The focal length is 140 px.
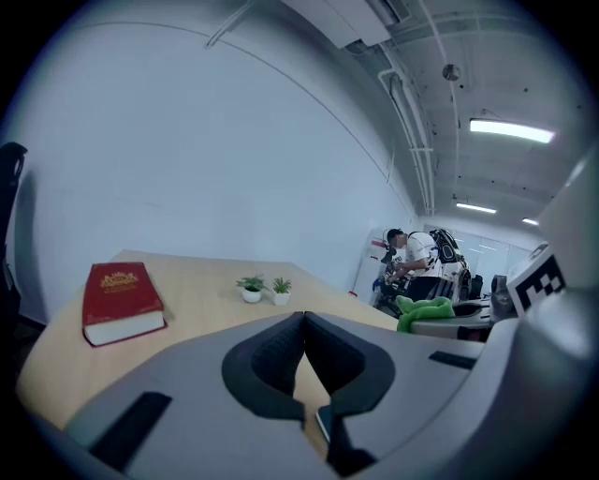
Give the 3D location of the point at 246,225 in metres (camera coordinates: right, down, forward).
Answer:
(-0.329, -0.093, 0.823)

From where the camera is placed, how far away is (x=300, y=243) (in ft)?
3.640

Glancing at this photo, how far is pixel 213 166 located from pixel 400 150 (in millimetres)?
3147

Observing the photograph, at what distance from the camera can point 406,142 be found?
2.118 m

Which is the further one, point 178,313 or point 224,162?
point 224,162

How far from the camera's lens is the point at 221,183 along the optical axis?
0.689 m

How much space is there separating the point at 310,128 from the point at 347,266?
1.451 meters

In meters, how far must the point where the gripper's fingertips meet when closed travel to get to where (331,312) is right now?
0.429

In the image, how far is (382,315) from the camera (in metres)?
0.503

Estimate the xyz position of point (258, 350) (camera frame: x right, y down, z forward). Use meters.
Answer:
(-0.021, 0.055, 0.059)

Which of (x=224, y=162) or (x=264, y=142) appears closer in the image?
(x=224, y=162)

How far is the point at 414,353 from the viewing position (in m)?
0.046

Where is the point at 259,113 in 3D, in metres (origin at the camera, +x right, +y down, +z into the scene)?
(-0.264, -0.813, 0.708)

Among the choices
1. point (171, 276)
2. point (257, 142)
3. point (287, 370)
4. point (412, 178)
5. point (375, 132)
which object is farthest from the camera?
point (412, 178)

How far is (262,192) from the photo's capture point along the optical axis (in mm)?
845

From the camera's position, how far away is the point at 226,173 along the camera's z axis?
0.695m

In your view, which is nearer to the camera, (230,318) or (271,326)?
(271,326)

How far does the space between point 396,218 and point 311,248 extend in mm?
2172

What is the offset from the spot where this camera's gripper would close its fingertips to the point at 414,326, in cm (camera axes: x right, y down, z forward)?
(13.5, 5.5, 2.4)

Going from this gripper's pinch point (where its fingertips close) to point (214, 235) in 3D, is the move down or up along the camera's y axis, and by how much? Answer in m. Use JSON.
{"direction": "up", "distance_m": 0.081}

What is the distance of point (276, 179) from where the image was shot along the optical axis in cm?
88.6

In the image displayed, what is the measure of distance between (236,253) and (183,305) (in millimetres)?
530

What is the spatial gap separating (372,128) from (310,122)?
1.176 metres

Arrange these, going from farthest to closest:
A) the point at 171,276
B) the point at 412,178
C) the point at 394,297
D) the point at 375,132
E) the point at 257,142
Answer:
the point at 412,178 > the point at 394,297 > the point at 375,132 > the point at 257,142 > the point at 171,276

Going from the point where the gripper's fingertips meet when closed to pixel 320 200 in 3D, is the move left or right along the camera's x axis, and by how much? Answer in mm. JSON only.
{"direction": "right", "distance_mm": 156}

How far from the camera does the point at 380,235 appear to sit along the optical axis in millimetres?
1747

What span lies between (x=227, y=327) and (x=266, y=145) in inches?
37.78
